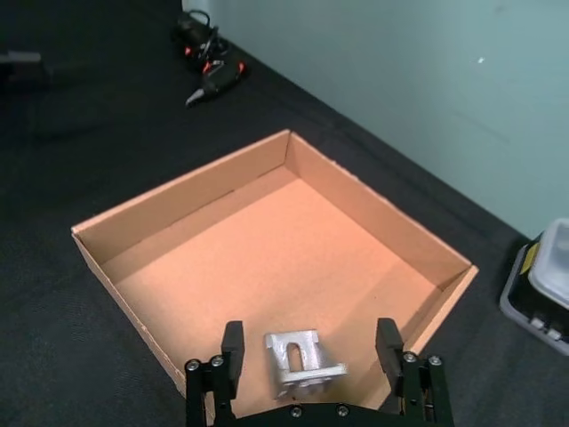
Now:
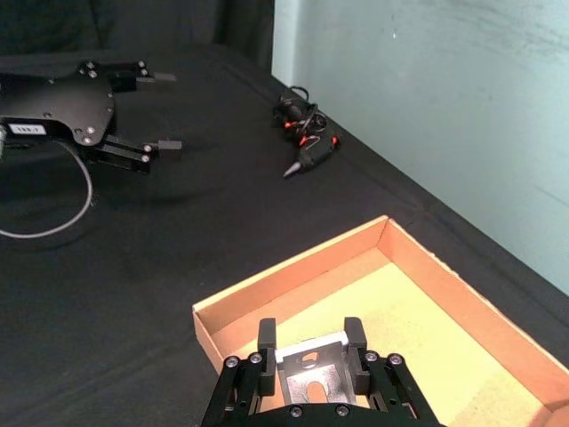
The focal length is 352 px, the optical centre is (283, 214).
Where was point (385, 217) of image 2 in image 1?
[287, 131]
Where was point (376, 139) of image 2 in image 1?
[298, 76]
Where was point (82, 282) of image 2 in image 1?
out of view
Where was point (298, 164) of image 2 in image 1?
[201, 90]
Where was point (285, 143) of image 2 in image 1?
[189, 73]
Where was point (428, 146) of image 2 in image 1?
[348, 78]
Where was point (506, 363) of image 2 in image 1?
[404, 255]
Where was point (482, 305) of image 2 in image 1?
[379, 204]
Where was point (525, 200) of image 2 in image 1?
[437, 122]
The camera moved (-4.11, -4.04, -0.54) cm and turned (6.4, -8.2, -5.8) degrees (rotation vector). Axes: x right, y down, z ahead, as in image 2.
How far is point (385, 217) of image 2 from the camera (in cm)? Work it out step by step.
Same point in image 1: (287, 131)
Lens distortion: small
With the camera's turn undone = (287, 131) rotated by (-6.4, 8.2, 5.8) degrees = (344, 174)
Shift in y = 174 - 217 = -43 px
Pixels from centre = 174 - 214 = -40 px
Depth = (focal length * move down - pixels from centre * move ahead) / shift = (352 * (-4.04) - (-40) * (-0.54)) / (-43) = (-1422.08 - 21.6) / (-43) = -1443.68 / (-43) = 33.6 cm
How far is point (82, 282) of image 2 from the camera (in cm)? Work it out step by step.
Same point in image 1: out of view, so can't triangulate
Estimated depth: about 28.9 cm
